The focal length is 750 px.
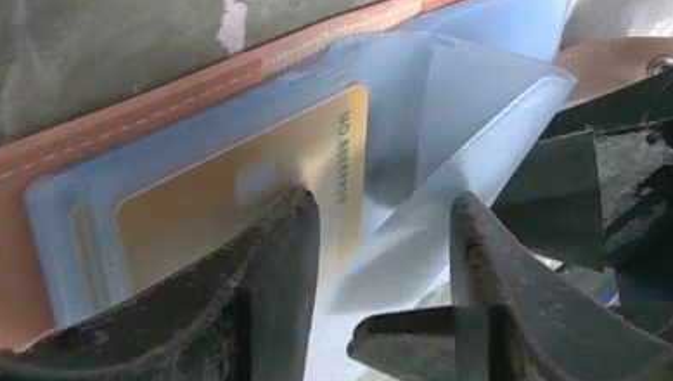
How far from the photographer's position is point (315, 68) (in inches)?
5.62

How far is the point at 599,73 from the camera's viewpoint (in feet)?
0.73

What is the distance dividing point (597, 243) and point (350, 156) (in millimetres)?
77

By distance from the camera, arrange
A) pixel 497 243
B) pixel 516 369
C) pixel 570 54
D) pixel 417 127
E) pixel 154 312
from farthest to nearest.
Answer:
pixel 570 54 → pixel 417 127 → pixel 497 243 → pixel 154 312 → pixel 516 369

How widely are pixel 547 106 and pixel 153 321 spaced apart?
90mm

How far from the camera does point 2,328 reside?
136 millimetres

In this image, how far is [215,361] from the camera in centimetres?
7.7

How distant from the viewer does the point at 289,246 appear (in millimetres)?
116

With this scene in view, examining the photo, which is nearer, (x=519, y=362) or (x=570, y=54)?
(x=519, y=362)

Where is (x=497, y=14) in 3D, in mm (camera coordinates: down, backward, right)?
(-42, -172, 38)

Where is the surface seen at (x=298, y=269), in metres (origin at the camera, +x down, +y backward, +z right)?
(0.012, -0.124, -0.006)

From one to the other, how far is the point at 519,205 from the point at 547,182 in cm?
1.0

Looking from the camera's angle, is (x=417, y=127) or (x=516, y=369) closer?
(x=516, y=369)

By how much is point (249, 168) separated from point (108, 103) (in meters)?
0.03

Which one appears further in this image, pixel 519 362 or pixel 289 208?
pixel 289 208

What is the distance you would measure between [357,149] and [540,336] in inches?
3.31

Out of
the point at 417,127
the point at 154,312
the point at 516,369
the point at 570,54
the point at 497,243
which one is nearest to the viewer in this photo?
the point at 516,369

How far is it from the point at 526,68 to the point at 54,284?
9.4 centimetres

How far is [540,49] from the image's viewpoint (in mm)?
194

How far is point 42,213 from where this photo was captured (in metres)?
0.12

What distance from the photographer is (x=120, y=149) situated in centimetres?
12.5

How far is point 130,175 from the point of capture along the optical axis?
12.4 centimetres

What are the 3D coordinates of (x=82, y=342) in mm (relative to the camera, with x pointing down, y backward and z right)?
(14, -77, -24)
